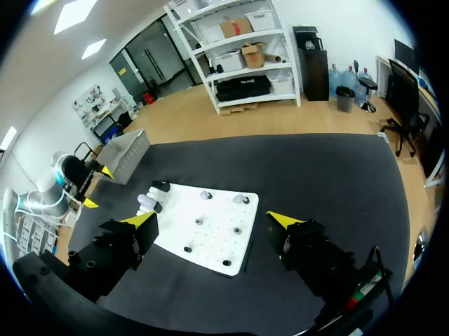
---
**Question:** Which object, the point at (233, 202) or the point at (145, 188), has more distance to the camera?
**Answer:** point at (145, 188)

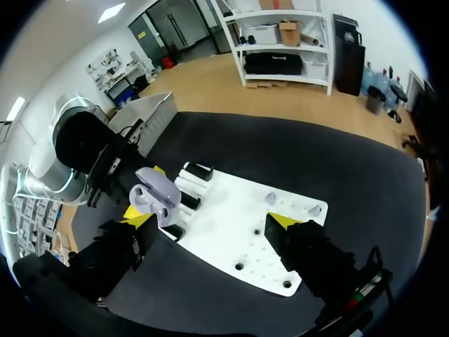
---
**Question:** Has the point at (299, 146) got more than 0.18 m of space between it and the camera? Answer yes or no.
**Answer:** yes

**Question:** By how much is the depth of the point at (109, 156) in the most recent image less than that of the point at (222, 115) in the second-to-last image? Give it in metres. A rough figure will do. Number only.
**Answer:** 1.87

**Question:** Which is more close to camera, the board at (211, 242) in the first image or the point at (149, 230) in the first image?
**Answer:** point at (149, 230) in the first image

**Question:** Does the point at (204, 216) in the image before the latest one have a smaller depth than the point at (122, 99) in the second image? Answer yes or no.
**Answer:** yes

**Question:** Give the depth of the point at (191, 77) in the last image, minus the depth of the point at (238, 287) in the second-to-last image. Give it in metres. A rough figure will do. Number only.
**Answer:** 2.45

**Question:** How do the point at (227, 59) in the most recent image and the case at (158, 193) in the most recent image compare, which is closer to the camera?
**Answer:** case at (158, 193) in the most recent image

